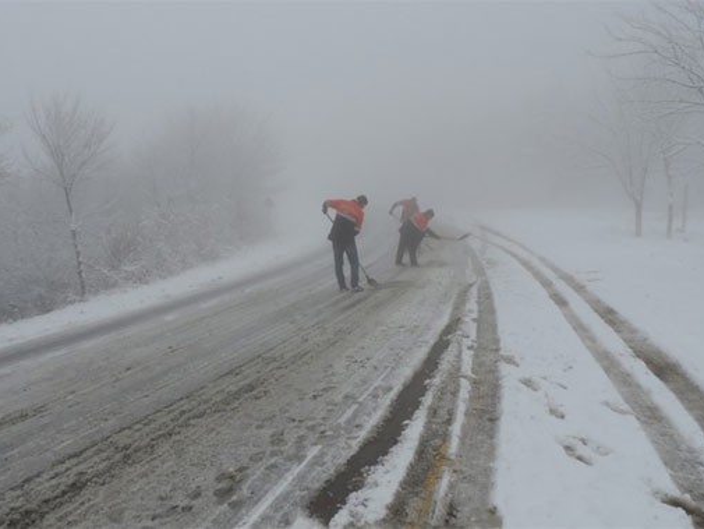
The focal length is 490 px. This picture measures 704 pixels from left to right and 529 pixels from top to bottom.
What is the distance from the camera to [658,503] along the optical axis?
272 centimetres

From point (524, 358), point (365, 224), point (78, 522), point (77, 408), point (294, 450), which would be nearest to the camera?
point (78, 522)

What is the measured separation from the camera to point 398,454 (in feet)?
10.4

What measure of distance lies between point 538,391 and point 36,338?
22.5ft

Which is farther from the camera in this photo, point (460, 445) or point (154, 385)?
point (154, 385)

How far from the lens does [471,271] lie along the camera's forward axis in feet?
36.0

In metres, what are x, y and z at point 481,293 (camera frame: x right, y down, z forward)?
(2.23, 0.51, 8.44)

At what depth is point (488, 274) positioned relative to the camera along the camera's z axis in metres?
10.5

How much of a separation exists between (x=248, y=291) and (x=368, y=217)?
945 inches

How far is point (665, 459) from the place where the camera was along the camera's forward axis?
125 inches

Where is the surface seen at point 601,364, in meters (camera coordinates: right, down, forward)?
(2.47, 1.00, 4.88)

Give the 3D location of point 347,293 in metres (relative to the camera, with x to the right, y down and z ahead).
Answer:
(-0.08, 0.55, 9.04)

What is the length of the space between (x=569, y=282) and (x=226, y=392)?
24.5 feet

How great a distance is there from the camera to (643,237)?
20.5 m

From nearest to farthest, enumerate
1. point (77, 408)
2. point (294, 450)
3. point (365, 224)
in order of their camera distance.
1. point (294, 450)
2. point (77, 408)
3. point (365, 224)

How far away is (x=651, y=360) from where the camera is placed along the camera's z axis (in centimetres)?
502

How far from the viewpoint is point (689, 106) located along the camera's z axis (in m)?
12.4

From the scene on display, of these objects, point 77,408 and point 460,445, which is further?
point 77,408

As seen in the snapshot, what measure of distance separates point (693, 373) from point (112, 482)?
5024 millimetres

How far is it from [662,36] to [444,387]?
12941mm

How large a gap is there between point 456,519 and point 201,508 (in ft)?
4.52

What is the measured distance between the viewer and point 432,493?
2752 mm

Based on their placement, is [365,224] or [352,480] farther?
[365,224]
